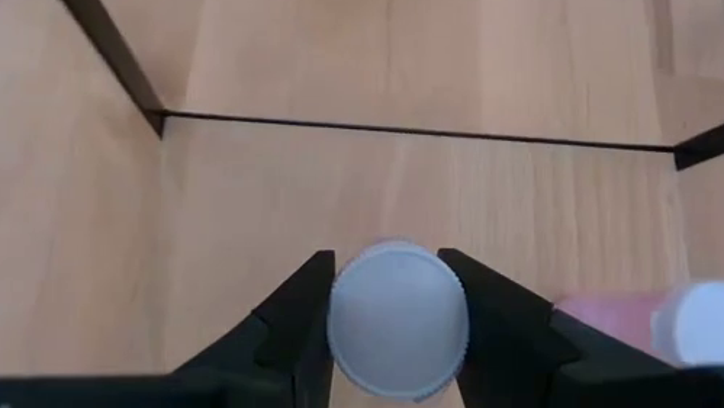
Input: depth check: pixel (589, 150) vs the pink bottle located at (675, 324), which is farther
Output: pixel (589, 150)
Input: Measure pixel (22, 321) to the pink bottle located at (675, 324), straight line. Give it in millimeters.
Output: roughly 225 mm
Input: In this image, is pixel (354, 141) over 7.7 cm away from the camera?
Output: yep
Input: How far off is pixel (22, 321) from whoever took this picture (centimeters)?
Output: roughly 18.8 cm
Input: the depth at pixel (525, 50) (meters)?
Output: roughly 0.243 m
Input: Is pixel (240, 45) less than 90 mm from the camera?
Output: nope
